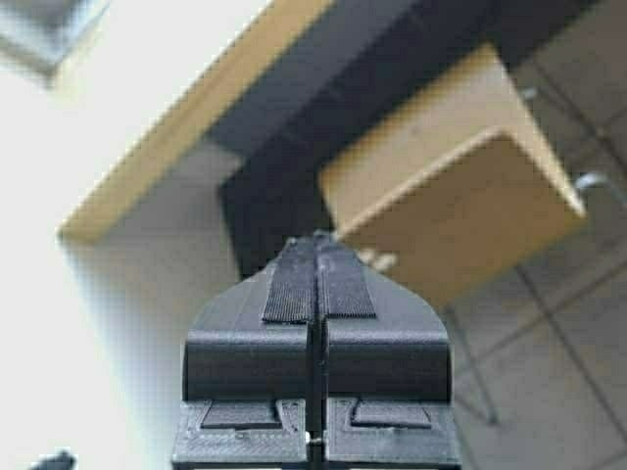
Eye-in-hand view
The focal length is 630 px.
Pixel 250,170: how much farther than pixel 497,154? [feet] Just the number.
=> 3.7
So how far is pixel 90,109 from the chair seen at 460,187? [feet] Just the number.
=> 3.0
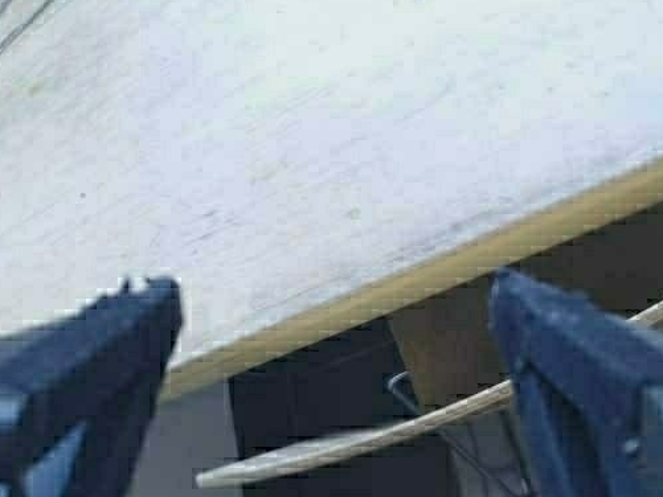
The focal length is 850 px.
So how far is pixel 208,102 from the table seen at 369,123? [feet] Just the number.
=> 0.6
